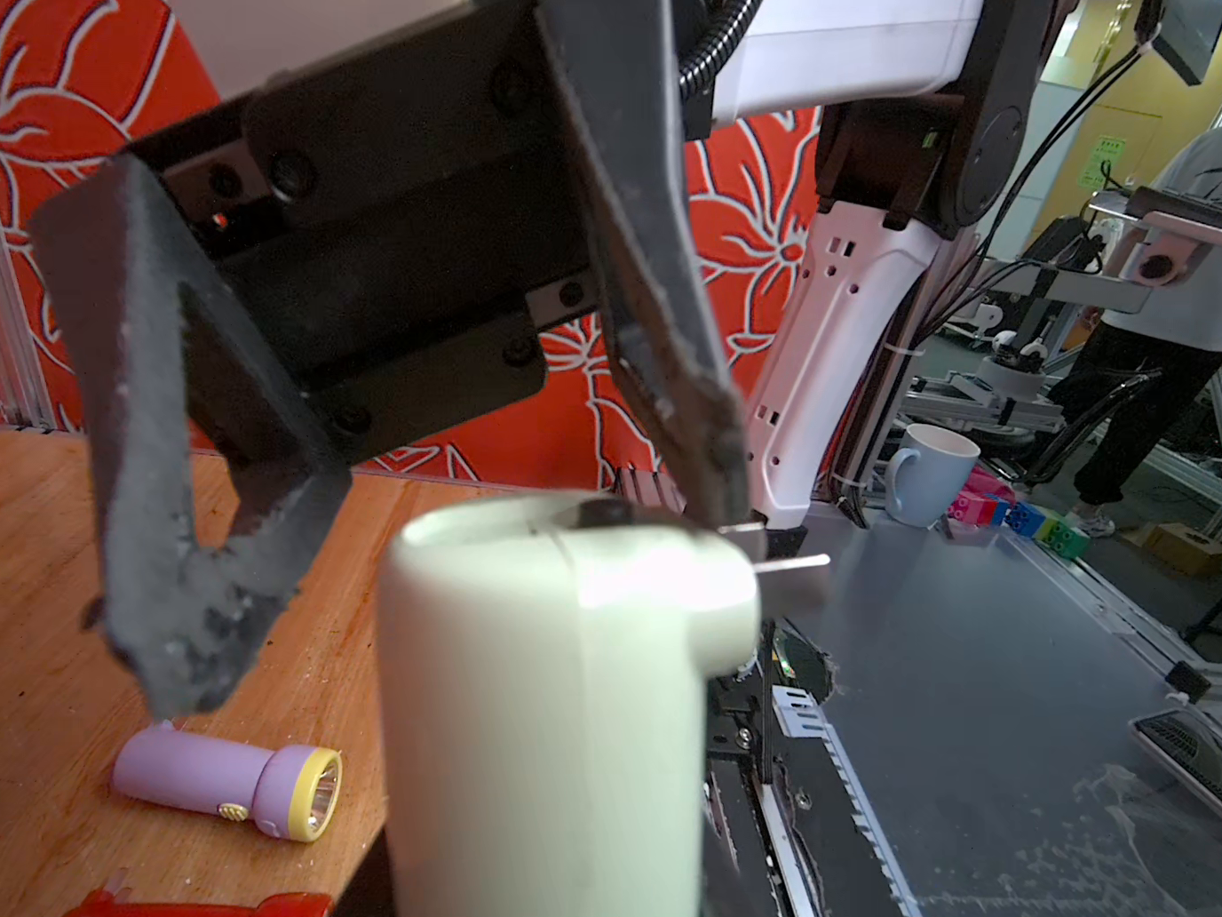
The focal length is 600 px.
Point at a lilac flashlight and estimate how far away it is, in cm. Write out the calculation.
Location: (191, 771)
Edges: (117, 762), (336, 798)
Span in pixels = sqrt((336 - 117)^2 + (798 - 762)^2) = 222 px
Real span: about 12.5 cm
Distance = focal length * real span / span in pixels = 600 * 12.5 / 222 = 33.8 cm
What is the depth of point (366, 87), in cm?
10.1
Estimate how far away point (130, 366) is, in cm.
8.2
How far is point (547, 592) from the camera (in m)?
0.057
